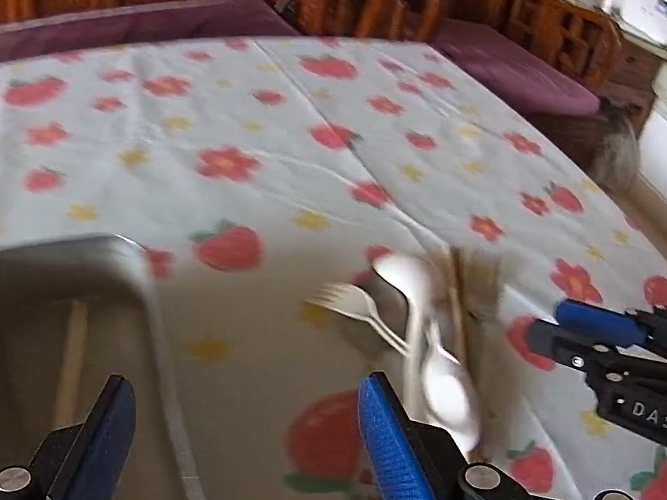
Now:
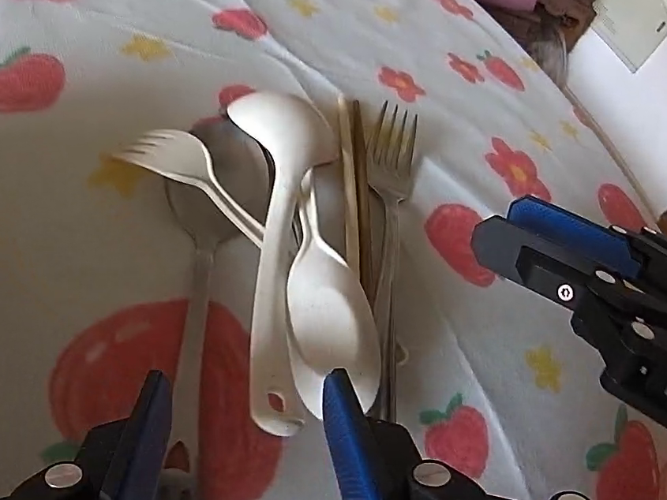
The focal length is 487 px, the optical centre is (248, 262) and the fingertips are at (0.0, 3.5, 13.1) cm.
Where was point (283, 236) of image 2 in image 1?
[419, 348]
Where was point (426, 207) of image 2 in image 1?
[507, 320]
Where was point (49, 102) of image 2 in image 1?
[257, 263]
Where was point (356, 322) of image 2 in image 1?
[466, 397]
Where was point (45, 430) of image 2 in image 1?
[289, 467]
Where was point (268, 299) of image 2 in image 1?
[413, 387]
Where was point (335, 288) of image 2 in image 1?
[452, 377]
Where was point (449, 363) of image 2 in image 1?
[525, 421]
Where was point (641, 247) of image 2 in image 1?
[647, 321]
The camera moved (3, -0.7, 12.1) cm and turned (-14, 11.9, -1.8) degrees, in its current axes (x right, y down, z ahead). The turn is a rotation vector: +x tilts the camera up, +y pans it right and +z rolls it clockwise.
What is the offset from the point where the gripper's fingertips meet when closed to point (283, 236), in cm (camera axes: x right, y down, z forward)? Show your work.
Same point in image 1: (419, 348)
Lens distortion: too large to triangulate
Depth ≈ 18.3 cm
Right of the camera = (x - centre x) × depth / focal length = (283 - 248) × 18.3 / 487 = 1.3 cm
Down from the camera = (y - centre y) × depth / focal length = (236 - 262) × 18.3 / 487 = -1.0 cm
From the fingertips = (right, down, depth) - fingertips = (1.3, -1.0, 18.3) - (0.0, 3.5, 13.1) = (1.3, -4.5, 5.2) cm
Would the fingertips close on that exact spot? no
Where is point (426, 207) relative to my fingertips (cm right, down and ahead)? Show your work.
Same point in image 1: (507, 320)
Lens distortion: too large to triangulate
Depth ≈ 23.8 cm
Right of the camera ≈ 9.2 cm
Down from the camera ≈ -2.8 cm
From the fingertips = (right, down, depth) - fingertips = (9.2, -2.8, 23.8) - (0.0, 3.5, 13.1) = (9.2, -6.3, 10.7) cm
Would the fingertips close on that exact spot? no
